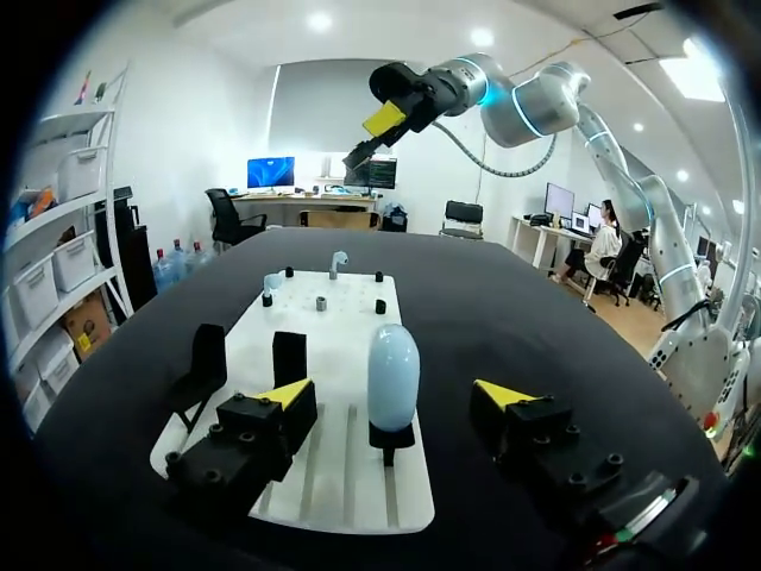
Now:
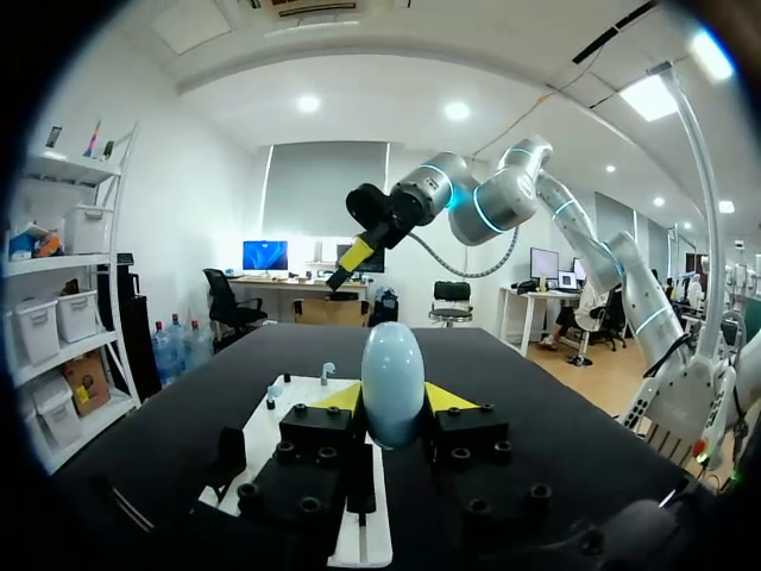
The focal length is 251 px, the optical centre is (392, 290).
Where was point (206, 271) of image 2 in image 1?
[208, 193]
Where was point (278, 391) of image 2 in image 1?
[277, 282]
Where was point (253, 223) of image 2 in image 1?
[259, 141]
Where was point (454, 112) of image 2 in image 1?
[481, 38]
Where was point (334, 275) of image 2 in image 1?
[351, 154]
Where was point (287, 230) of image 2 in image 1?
[294, 147]
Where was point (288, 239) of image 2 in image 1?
[295, 155]
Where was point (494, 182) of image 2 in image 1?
[536, 83]
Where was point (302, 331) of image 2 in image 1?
[307, 232]
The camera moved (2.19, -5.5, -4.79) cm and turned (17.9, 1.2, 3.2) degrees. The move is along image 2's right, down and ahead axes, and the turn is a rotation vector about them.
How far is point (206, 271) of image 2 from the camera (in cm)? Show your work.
Same point in image 1: (208, 193)
Lens distortion: too large to triangulate
Estimated depth ≈ 176.7 cm
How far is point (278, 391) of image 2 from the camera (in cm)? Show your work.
Same point in image 1: (277, 282)
Lens distortion: too large to triangulate
Estimated depth ≈ 27.6 cm
